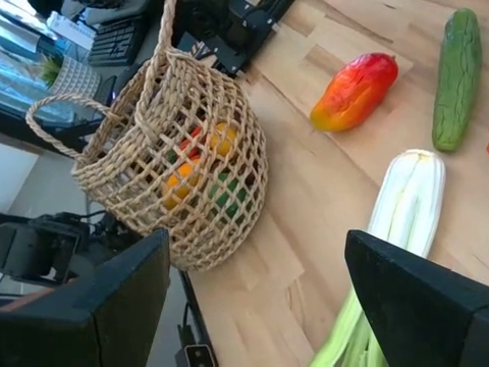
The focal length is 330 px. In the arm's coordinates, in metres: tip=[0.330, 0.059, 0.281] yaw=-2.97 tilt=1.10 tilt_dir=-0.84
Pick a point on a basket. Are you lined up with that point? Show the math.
Basket: pixel (171, 164)
Where the gripper would land if lowered vertically: (479, 316)
Gap right in the image ≈ -0.229 m
Gap up in the image ≈ 0.179 m
Image right, in the arm's axes = (cos(yaw), sin(yaw)) = (cos(-2.97), sin(-2.97)) = (-0.985, -0.171)
Image up, in the arm's axes = (-sin(yaw), cos(yaw)) = (0.171, -0.985)
Move = gap right × image right + gap up × image up = -0.229 × (-0.985, -0.171) + 0.179 × (0.171, -0.985) = (0.256, -0.137) m
Target = tip + move = (0.330, 0.059) + (0.256, -0.137) = (0.586, -0.078) m
Length of the move = √(0.256² + (-0.137)²) = 0.290 m
Lined up (within 0.02 m)? 0.290 ≥ 0.02, so no
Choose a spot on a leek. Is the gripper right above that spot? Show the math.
Leek: pixel (404, 215)
Where the gripper would land if lowered vertically: (479, 316)
Gap right in the image ≈ -0.027 m
Gap up in the image ≈ 0.092 m
Image right, in the arm's axes = (cos(yaw), sin(yaw)) = (cos(-2.97), sin(-2.97)) = (-0.985, -0.171)
Image up, in the arm's axes = (-sin(yaw), cos(yaw)) = (0.171, -0.985)
Move = gap right × image right + gap up × image up = -0.027 × (-0.985, -0.171) + 0.092 × (0.171, -0.985) = (0.042, -0.086) m
Target = tip + move = (0.330, 0.059) + (0.042, -0.086) = (0.372, -0.027) m
Length of the move = √(0.042² + (-0.086)²) = 0.096 m
Lined up (within 0.02 m)? 0.096 ≥ 0.02, so no
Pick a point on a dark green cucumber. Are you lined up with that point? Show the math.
Dark green cucumber: pixel (459, 67)
Where the gripper would land if lowered vertically: (479, 316)
Gap right in the image ≈ 0.060 m (as if seen from straight overhead; perspective puts the point's pixel left of the landing spot)
Gap up in the image ≈ 0.231 m
Image right, in the arm's axes = (cos(yaw), sin(yaw)) = (cos(-2.97), sin(-2.97)) = (-0.985, -0.171)
Image up, in the arm's axes = (-sin(yaw), cos(yaw)) = (0.171, -0.985)
Move = gap right × image right + gap up × image up = 0.060 × (-0.985, -0.171) + 0.231 × (0.171, -0.985) = (-0.020, -0.238) m
Target = tip + move = (0.330, 0.059) + (-0.020, -0.238) = (0.310, -0.179) m
Length of the move = √((-0.020)² + (-0.238)²) = 0.239 m
Lined up (within 0.02 m)? 0.239 ≥ 0.02, so no
